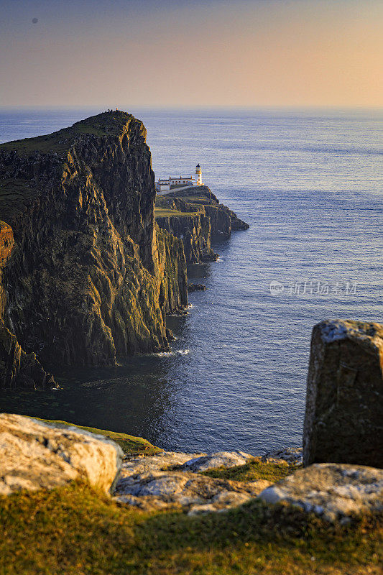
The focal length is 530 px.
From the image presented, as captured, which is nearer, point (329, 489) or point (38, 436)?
point (329, 489)

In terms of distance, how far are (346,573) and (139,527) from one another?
26.0 ft

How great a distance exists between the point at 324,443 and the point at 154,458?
80.3 feet

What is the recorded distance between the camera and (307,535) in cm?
1878

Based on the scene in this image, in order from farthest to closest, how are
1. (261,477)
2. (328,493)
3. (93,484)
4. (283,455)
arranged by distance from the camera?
1. (283,455)
2. (261,477)
3. (93,484)
4. (328,493)

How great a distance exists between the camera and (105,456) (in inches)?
983

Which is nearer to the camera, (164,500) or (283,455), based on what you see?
(164,500)

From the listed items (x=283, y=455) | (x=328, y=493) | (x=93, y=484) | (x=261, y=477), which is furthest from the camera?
(x=283, y=455)

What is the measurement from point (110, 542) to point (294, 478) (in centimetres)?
755

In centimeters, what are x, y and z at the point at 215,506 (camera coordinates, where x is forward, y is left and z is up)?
(2341, -108, -970)

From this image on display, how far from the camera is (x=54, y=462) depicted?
23609 millimetres

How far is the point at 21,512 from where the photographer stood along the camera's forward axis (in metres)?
20.3

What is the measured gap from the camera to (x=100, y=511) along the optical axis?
848 inches

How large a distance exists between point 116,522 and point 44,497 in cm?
308

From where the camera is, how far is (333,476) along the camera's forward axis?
70.1 ft

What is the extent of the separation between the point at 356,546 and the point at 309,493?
241 centimetres

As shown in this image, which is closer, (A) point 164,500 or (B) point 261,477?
(A) point 164,500

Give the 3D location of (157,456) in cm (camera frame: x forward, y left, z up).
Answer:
(4878, 312, -1563)

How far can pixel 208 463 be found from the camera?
133ft

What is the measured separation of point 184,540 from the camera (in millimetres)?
19719

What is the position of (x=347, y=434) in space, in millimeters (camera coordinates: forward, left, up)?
(24391, -7202, -6787)

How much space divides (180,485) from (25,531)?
1060 cm

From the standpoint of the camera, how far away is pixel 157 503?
25.1m
